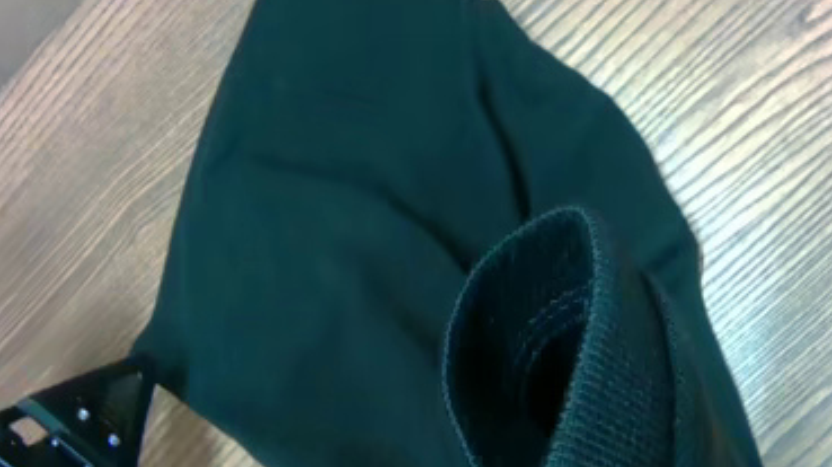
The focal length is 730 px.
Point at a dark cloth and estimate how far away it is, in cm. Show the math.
Position in the image: (298, 294)
Edges: (218, 428), (698, 286)
Size in the image = sqrt((698 - 218)^2 + (428 - 286)^2) = 501 px
True size ≈ 30.9 cm
Depth = focal length * true size / size in the image = 730 * 30.9 / 501 = 45.0 cm
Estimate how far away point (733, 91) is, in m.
0.418
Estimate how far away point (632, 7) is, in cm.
43.5
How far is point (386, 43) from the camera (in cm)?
46.1
